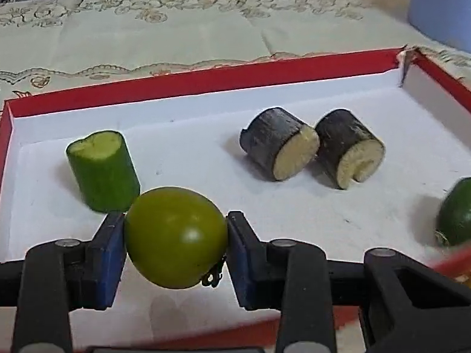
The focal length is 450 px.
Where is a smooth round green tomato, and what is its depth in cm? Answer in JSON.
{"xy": [176, 237], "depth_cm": 12.8}
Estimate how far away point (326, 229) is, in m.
0.227
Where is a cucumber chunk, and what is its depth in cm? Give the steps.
Location: (103, 170)
Opposite edges: (77, 182), (133, 164)
Apparent span = √((133 - 77)² + (182 - 164)²) = 59 px
Real span ≈ 3.1 cm
Depth = focal length · real span / apparent span = 450 · 3.1 / 59 = 23.6 cm
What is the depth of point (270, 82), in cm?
32.3
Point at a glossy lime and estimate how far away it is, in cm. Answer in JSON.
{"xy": [468, 210], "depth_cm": 19.5}
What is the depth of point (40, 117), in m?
0.293
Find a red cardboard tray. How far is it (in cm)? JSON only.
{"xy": [211, 77], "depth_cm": 31.3}
